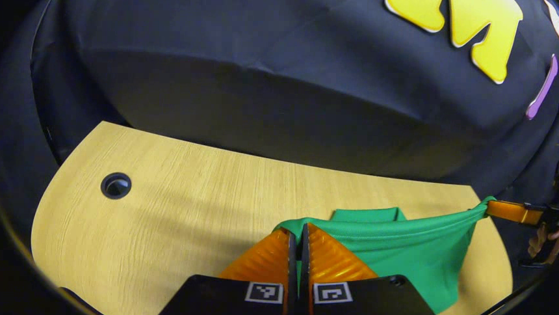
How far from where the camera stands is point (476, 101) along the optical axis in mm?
254

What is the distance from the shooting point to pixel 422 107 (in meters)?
0.272

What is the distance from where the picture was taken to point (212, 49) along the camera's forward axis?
0.226m

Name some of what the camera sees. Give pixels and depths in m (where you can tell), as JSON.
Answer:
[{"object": "green shirt", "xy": [409, 245]}, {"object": "counter", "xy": [181, 219], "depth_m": 0.240}]

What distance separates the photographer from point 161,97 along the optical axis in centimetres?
28.0

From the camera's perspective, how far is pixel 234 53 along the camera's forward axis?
0.758 ft

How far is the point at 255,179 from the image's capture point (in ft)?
1.087

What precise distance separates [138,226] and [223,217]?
0.120m

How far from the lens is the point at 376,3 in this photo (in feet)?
0.562

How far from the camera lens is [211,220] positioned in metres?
0.253

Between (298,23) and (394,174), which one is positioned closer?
(298,23)

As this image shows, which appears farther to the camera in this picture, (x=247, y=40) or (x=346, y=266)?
(x=247, y=40)

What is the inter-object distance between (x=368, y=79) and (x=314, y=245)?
248mm

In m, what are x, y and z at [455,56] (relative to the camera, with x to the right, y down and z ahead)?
(0.277, -0.180, 0.201)

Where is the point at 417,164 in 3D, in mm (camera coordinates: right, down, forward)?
(306, 23, 391)

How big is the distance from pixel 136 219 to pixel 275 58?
0.298 meters

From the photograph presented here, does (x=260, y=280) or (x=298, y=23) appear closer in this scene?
(x=260, y=280)

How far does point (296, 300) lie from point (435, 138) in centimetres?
41.3
